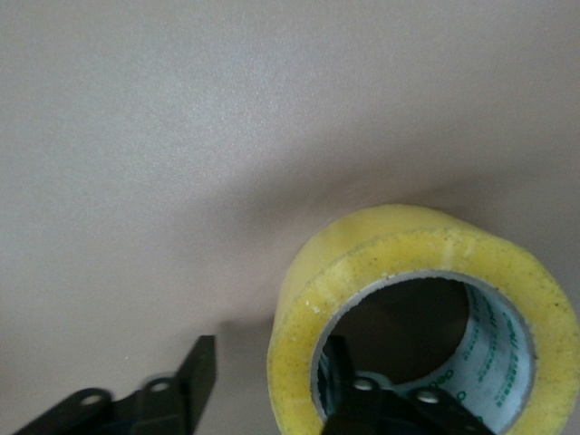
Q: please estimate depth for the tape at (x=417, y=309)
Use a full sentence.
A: By my estimate, the tape at (x=417, y=309) is 158 mm from the camera.
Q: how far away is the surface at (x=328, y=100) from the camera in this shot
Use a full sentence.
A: Seen from the camera, the surface at (x=328, y=100) lies at a depth of 143 mm.
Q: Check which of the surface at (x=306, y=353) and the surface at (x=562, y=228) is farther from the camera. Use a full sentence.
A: As for the surface at (x=306, y=353) and the surface at (x=562, y=228), the farther away is the surface at (x=562, y=228).
